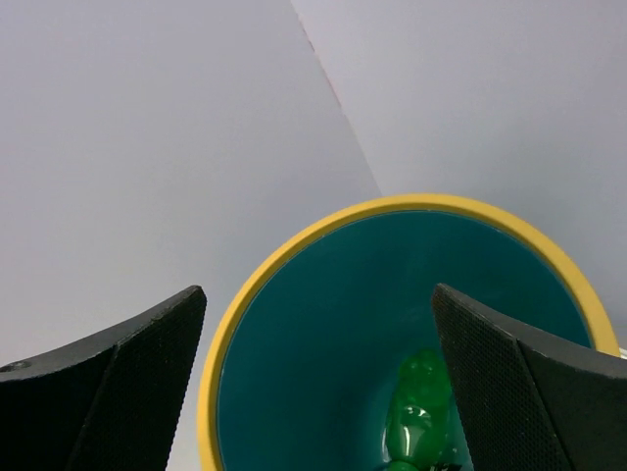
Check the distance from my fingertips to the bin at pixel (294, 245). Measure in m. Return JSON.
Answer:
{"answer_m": 0.178}
